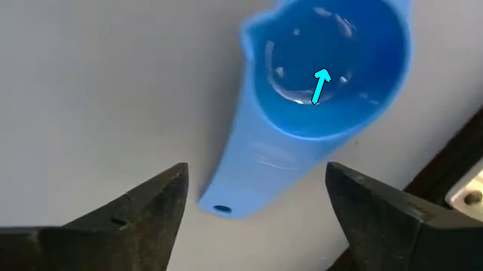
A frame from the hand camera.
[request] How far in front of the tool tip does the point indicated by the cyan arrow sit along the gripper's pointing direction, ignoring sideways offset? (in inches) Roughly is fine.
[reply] 1 inch
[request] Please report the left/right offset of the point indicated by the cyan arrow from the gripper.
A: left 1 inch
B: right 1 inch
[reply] B
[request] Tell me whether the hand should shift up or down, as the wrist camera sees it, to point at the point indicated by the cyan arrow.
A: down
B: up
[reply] B
